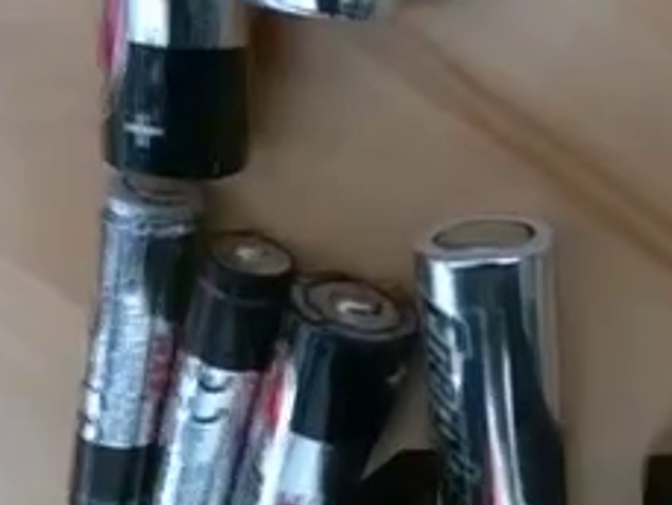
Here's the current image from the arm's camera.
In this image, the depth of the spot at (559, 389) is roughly 9 cm.
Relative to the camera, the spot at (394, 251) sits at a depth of 10 cm.
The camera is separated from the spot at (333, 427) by 10 cm.
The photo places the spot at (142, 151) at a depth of 9 cm.
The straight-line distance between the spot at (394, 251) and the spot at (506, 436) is 2 cm.
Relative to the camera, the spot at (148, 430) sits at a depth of 11 cm.
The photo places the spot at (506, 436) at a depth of 9 cm.
